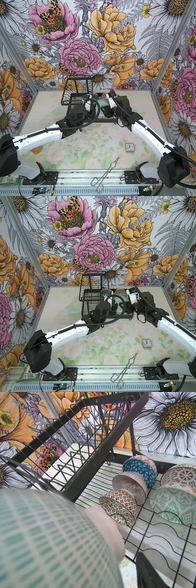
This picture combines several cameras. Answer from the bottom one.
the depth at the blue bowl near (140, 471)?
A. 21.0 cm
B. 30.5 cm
B
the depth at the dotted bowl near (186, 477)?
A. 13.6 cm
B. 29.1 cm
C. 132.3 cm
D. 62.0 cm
B
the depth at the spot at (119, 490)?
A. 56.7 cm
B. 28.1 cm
B
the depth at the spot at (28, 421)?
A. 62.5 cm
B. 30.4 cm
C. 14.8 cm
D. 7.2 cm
A
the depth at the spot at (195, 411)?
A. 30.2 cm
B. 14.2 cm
A
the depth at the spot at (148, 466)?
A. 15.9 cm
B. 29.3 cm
B
